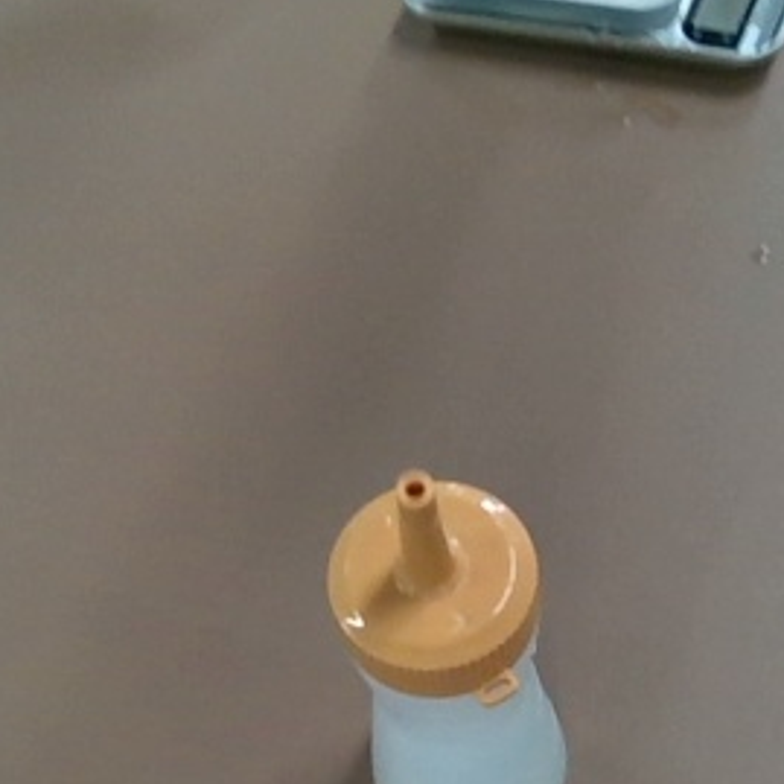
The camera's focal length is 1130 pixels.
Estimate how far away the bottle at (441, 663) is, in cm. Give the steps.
Physical size ≈ 4.3 cm
Endpoints: (368, 682), (535, 640)
Size in the image = √((535 - 368)² + (682 - 640)²) = 172 px
Depth = focal length · physical size / size in the image = 1130 · 4.3 / 172 = 28.2 cm
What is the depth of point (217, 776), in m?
0.430
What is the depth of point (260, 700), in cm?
44.3
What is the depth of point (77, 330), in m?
0.560
